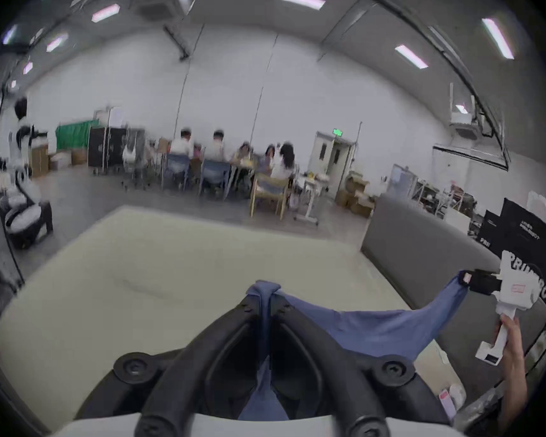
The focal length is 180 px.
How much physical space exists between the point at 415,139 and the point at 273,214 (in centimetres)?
777.2

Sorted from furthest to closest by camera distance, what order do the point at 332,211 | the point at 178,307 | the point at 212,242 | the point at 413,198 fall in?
the point at 413,198 → the point at 332,211 → the point at 212,242 → the point at 178,307

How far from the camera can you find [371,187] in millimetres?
6578

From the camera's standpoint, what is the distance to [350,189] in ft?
19.458

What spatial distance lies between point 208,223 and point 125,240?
60.8 cm

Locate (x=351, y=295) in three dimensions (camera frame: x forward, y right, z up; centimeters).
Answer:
(84.5, 41.8, -40.6)

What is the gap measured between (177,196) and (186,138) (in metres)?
1.114

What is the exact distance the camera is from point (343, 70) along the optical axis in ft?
15.397

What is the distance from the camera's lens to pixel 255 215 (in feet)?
10.155

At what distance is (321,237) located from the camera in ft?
9.272

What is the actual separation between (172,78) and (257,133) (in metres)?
3.614

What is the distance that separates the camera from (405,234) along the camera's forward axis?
0.965 meters

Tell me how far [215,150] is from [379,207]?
2.604 metres

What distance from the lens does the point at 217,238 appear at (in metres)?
1.104

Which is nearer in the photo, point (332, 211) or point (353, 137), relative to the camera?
point (332, 211)

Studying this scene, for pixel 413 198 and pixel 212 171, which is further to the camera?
pixel 413 198

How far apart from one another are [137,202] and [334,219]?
13.332ft

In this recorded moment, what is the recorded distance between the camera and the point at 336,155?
6.322m

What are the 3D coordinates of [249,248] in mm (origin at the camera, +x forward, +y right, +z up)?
(1087, -144, -183)

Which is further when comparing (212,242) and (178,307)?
(212,242)

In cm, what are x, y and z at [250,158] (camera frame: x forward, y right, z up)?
(397.4, -50.6, 138.6)

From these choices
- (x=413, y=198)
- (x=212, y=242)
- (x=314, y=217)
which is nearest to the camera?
(x=212, y=242)

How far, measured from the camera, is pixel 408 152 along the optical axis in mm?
6198
